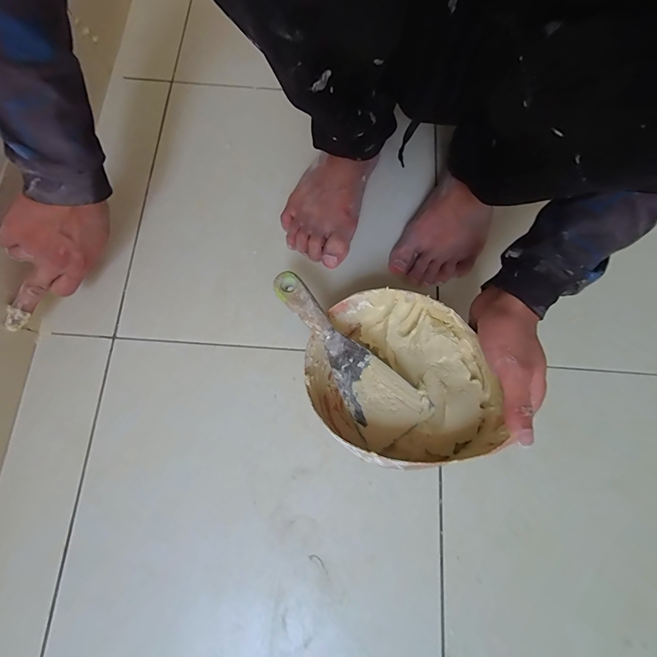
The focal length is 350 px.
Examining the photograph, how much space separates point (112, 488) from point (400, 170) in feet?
1.75

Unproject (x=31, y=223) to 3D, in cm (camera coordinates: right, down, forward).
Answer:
(-29.3, -10.4, 34.8)

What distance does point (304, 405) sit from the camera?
1.374 feet

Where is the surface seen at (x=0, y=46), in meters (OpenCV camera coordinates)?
(-0.236, -0.203, 0.254)

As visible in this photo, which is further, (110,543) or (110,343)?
(110,343)

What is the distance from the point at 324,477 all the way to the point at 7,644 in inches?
13.70

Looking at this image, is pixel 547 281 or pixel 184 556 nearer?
pixel 547 281

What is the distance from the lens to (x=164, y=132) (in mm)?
519

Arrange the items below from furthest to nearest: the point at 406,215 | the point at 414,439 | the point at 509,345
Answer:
the point at 406,215 > the point at 414,439 > the point at 509,345

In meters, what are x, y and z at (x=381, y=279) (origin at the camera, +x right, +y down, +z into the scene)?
(0.069, -0.064, 0.463)

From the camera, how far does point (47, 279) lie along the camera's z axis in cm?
39.4

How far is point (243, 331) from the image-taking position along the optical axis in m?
0.44

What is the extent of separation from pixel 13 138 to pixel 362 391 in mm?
379

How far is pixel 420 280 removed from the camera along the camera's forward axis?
450 millimetres

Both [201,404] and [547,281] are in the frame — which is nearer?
[547,281]

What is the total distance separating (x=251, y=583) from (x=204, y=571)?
0.167 ft

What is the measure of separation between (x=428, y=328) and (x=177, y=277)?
12.80 inches

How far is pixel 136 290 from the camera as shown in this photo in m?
0.46

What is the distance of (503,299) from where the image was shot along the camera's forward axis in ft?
0.96

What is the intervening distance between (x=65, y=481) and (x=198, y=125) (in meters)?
0.50

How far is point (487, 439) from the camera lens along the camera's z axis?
29.5cm

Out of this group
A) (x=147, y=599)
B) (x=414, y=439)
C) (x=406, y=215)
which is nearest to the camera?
(x=414, y=439)

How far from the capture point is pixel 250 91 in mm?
537
